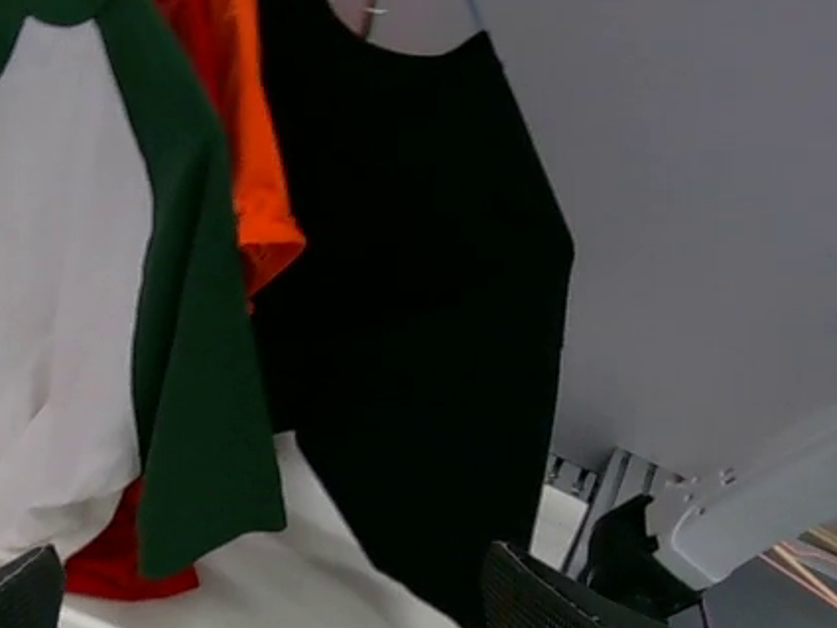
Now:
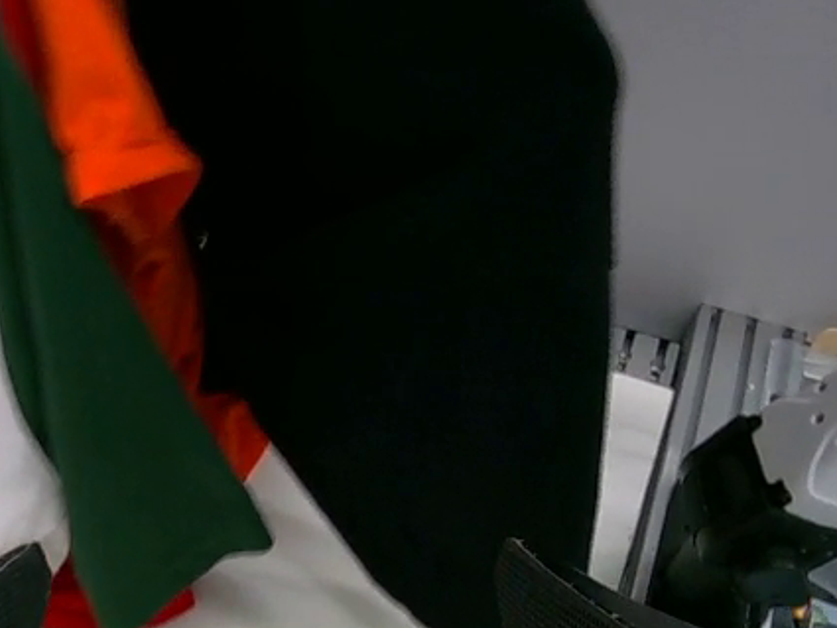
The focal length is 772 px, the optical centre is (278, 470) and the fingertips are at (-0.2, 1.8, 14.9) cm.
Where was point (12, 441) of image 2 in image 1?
[116, 413]
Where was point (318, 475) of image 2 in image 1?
[338, 481]
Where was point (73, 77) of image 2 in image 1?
[250, 172]
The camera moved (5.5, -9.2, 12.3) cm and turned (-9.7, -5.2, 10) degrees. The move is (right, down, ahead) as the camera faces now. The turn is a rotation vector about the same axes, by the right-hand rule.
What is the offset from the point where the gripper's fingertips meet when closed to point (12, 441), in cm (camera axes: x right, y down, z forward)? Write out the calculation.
Match in image 1: (116, 413)
Lens distortion: small
With the camera's turn undone = (116, 413) rotated by (9.7, 5.2, -10) degrees = (166, 305)
Disparity in x = 166 - 12 = 154 px
Pixels from centre = 166 - 278 = -112 px
Depth = (focal length × move right - pixels from centre × move ahead) / disparity = (772 × 5.5 - (-112) × 12.3) / 154 = (4246 - (-1377.6)) / 154 = 5623.6 / 154 = 36.5 cm
Right of the camera = (x - centre x) × depth / focal length = (12 - 278) × 36.5 / 772 = -12.6 cm
Down from the camera = (y - centre y) × depth / focal length = (441 - 470) × 36.5 / 772 = -1.4 cm
Offset = (right, down, depth) - fingertips = (-12.6, -1.4, 36.5) - (-0.2, 1.8, 14.9) = (-12.4, -3.2, 21.6) cm
Would the fingertips close on that exact spot? no
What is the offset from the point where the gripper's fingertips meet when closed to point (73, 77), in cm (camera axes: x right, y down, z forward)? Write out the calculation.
Match in image 1: (250, 172)
Lens distortion: small
With the camera's turn undone = (250, 172) rotated by (9.7, 5.2, -10) degrees = (253, 15)
Disparity in x = 253 - 73 = 180 px
Pixels from centre = 253 - 278 = -25 px
Depth = (focal length × move right - pixels from centre × move ahead) / disparity = (772 × 5.5 - (-25) × 12.3) / 180 = (4246 - (-307.5)) / 180 = 4553.5 / 180 = 25.3 cm
Right of the camera = (x - centre x) × depth / focal length = (73 - 278) × 25.3 / 772 = -6.7 cm
Down from the camera = (y - centre y) × depth / focal length = (77 - 470) × 25.3 / 772 = -12.9 cm
Offset = (right, down, depth) - fingertips = (-6.7, -12.9, 25.3) - (-0.2, 1.8, 14.9) = (-6.5, -14.7, 10.4) cm
Would the fingertips close on that exact spot? no
